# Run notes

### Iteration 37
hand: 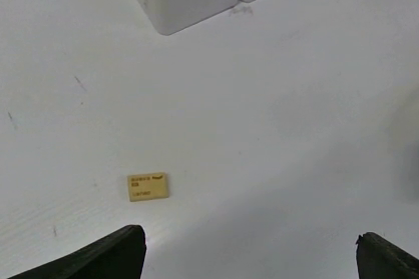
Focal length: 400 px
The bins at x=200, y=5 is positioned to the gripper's left.
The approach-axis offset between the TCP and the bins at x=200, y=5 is 28.3 centimetres.

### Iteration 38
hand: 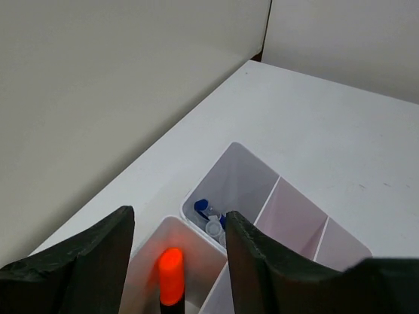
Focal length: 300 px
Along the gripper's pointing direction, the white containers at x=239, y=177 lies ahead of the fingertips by 9.7 centimetres.
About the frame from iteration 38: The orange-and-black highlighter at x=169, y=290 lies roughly 8.0 centimetres from the fingertips.
